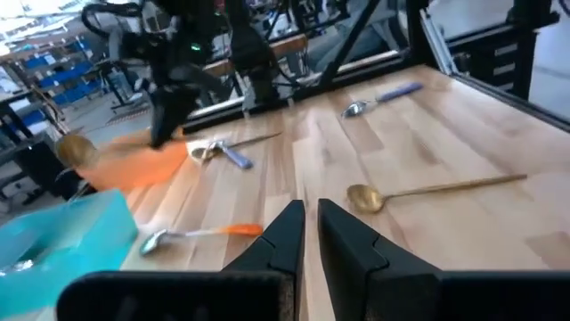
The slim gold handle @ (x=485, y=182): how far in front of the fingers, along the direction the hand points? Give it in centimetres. 17.4
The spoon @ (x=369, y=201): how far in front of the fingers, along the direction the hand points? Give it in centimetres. 18.5
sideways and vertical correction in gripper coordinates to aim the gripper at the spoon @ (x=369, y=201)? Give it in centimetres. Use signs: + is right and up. 7.9, -9.1
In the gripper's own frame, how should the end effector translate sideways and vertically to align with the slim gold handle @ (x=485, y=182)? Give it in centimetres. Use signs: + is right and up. 19.4, -6.4
